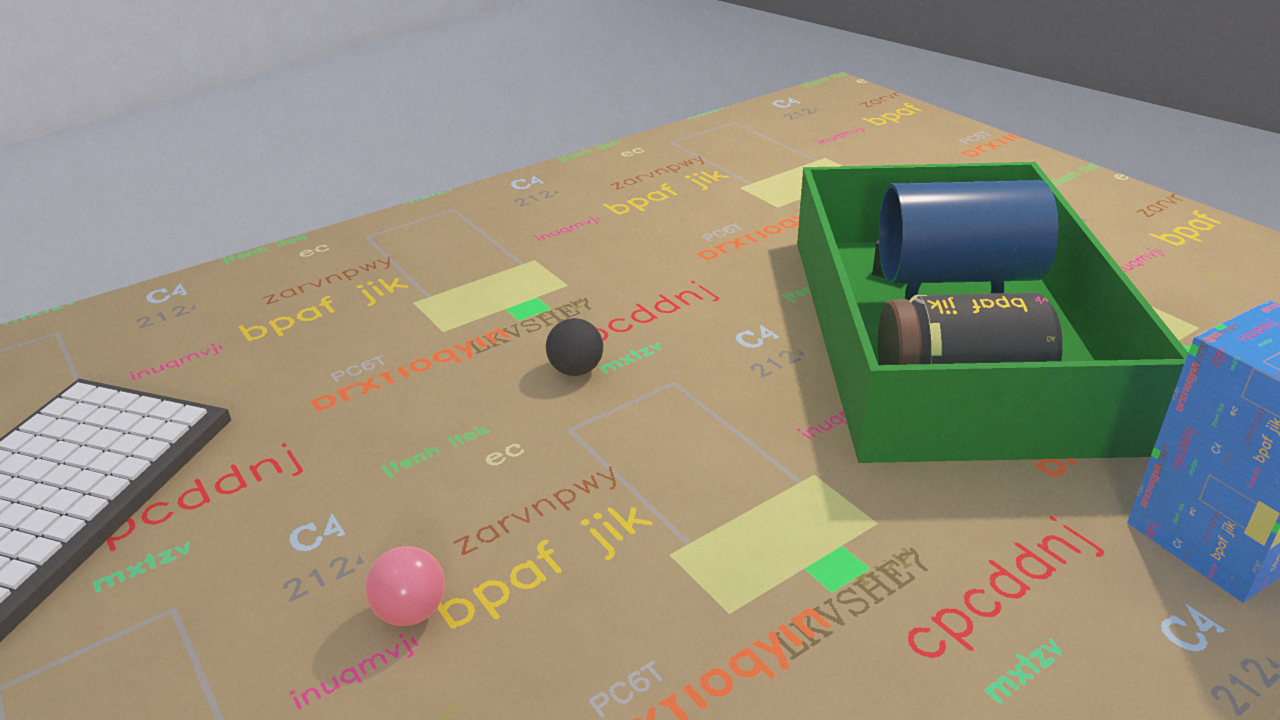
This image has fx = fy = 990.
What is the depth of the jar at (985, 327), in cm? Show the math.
Actual size ≈ 11.8 cm
Opposite edges: (878, 330), (1060, 326)
Size in pixels = sqrt((1060 - 878)^2 + (330 - 326)^2) = 182 px
Depth = focal length * actual size / size in pixels = 990 * 11.8 / 182 = 64.2 cm
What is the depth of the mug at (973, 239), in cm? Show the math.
Actual size ≈ 13.2 cm
Opposite edges: (879, 242), (1057, 238)
Size in pixels = sqrt((1057 - 879)^2 + (242 - 238)^2) = 178 px
Depth = focal length * actual size / size in pixels = 990 * 13.2 / 178 = 73.4 cm
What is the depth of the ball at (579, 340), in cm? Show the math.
Actual size ≈ 4.1 cm
Opposite edges: (554, 367), (594, 326)
Size in pixels = sqrt((594 - 554)^2 + (367 - 326)^2) = 57 px
Depth = focal length * actual size / size in pixels = 990 * 4.1 / 57 = 71.2 cm
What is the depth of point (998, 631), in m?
0.54
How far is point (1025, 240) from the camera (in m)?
0.71
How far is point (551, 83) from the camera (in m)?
3.16
